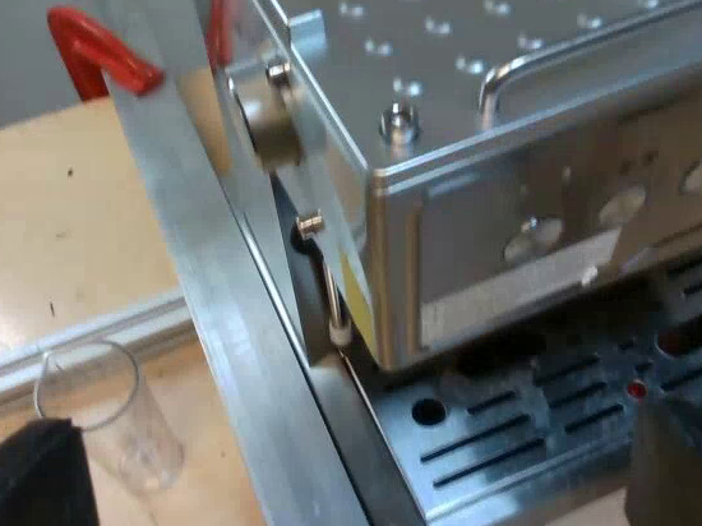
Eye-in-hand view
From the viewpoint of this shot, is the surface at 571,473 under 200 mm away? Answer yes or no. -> no
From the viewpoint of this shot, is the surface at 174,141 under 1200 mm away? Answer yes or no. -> yes
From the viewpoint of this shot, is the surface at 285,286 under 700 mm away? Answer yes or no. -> yes
